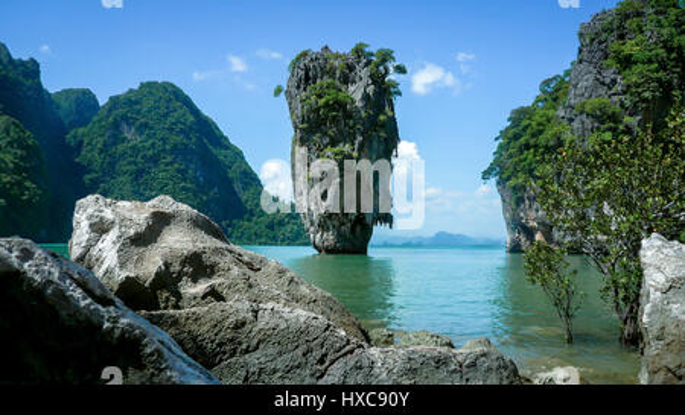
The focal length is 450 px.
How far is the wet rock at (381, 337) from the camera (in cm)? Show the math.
Edges: (369, 337), (394, 337)
Real span: about 39.1 cm
Span in pixels = 394 - 369 = 25 px
Distance = focal length * real span / span in pixels = 450 * 39.1 / 25 = 703.8 cm
